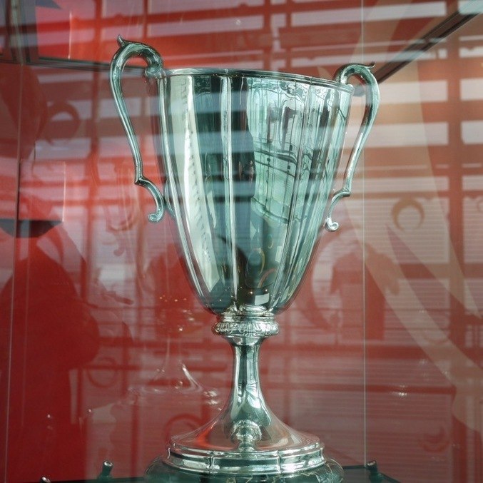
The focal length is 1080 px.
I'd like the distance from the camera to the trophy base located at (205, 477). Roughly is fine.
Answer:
1094 mm
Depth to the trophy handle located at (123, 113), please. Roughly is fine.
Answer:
1161 mm
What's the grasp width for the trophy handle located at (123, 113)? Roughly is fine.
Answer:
61 mm
